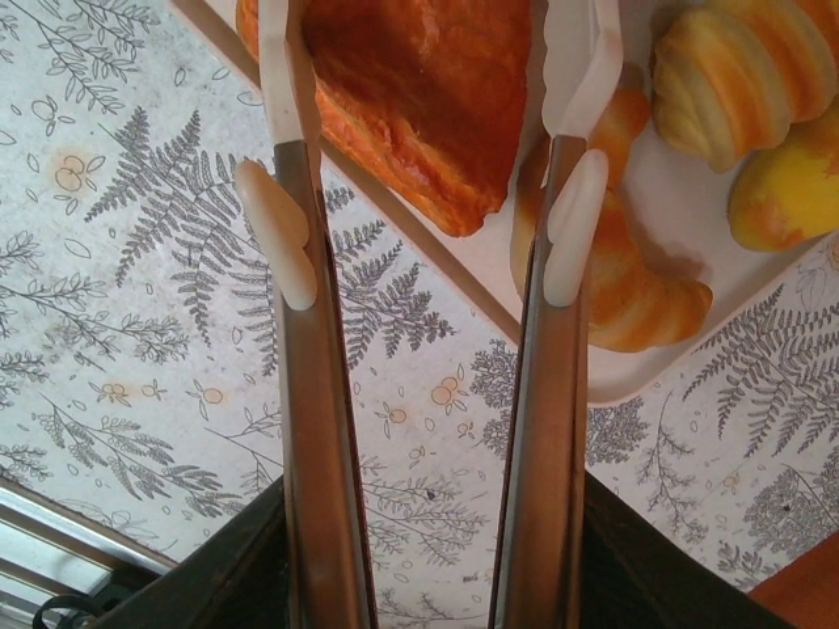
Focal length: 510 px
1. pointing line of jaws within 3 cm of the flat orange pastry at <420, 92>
no
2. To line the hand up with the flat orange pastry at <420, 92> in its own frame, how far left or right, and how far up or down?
left: 0.3 cm and up: 6.4 cm
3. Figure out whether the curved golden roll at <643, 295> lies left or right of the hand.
right
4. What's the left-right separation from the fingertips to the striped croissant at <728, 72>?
right: 10.3 cm
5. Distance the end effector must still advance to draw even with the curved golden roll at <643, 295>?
11.5 cm
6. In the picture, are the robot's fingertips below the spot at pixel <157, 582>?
no
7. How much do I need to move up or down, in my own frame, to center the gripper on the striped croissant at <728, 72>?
up: 6.9 cm
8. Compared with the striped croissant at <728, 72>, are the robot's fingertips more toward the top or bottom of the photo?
bottom
